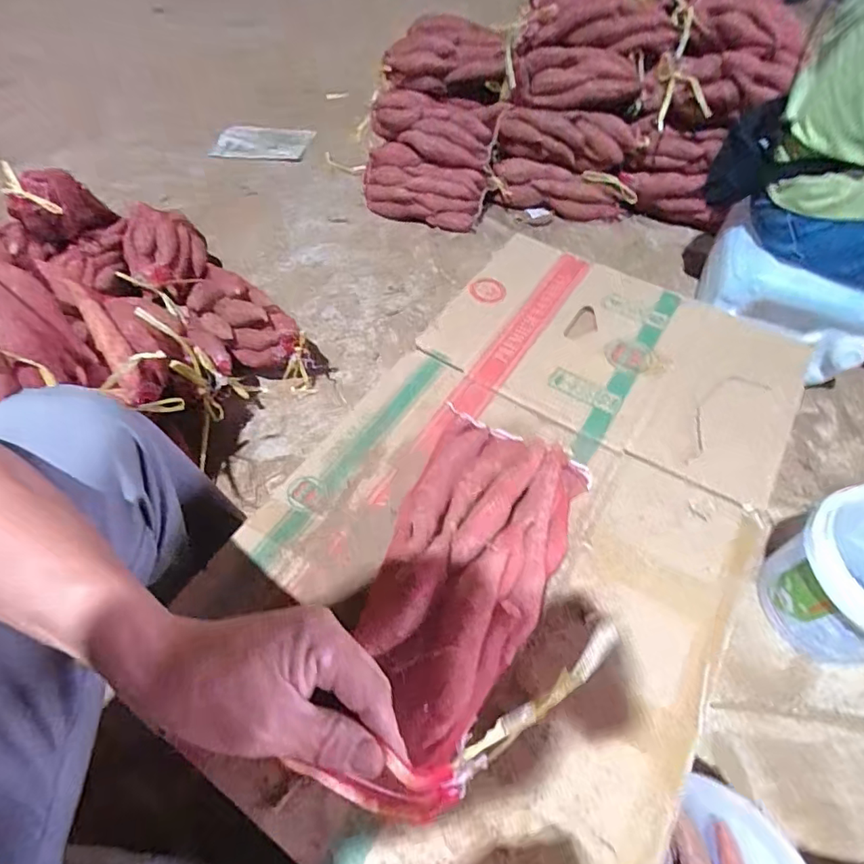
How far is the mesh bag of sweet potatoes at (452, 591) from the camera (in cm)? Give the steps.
Opposite edges: (520, 439), (370, 809)
Actual size: about 33.2 cm
Apparent size = sqrt((520 - 370)^2 + (809 - 439)^2) = 399 px
Focal length: about 510 px
Depth = focal length * actual size / apparent size = 510 * 33.2 / 399 = 42.4 cm
